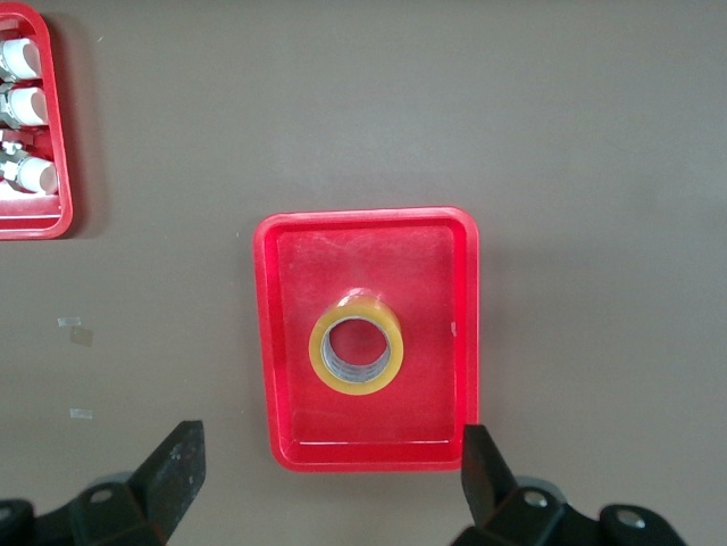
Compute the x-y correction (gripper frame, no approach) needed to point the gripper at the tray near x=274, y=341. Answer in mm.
Left 101 mm; down 69 mm

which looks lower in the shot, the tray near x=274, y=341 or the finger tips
The finger tips

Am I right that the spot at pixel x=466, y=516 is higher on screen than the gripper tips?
No

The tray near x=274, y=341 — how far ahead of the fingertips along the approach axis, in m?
About 0.384 m

